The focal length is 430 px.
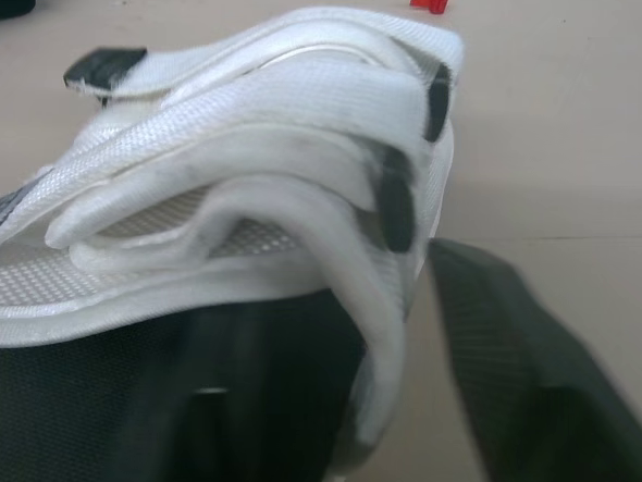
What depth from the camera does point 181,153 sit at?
6.6 cm

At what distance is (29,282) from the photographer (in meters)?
0.083

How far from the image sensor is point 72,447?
7.5 centimetres

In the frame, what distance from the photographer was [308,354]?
2.62 inches

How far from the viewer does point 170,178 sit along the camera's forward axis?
67mm

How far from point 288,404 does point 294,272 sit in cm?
2.0

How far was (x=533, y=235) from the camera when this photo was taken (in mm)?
139

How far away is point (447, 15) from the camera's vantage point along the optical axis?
0.249m

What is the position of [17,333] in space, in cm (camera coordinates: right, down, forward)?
(-5.8, 1.8, 8.1)

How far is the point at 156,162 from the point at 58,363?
0.045 meters

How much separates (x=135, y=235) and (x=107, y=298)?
0.013 m

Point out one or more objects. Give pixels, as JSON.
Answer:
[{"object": "white straps", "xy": [293, 138]}]

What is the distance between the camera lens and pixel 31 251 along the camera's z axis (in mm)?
84

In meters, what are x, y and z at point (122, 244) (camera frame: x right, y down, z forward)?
(-0.036, 0.001, 0.077)
